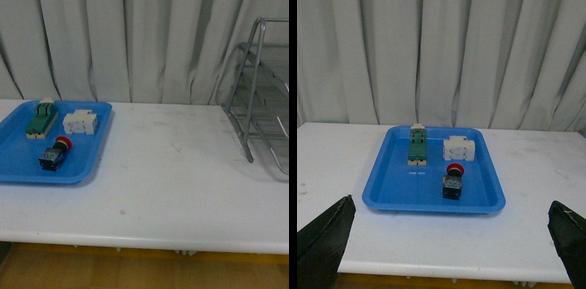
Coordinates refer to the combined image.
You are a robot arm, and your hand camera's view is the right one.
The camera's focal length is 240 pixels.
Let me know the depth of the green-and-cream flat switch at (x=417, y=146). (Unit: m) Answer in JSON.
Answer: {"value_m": 0.587}
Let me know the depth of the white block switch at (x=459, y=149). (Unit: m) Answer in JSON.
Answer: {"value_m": 0.582}
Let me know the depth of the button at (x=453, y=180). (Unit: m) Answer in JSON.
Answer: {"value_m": 0.476}
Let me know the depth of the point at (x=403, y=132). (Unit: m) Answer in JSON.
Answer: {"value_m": 0.678}
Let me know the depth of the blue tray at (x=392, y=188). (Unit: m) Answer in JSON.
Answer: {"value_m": 0.496}
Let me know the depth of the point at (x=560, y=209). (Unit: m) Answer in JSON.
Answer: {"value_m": 0.094}
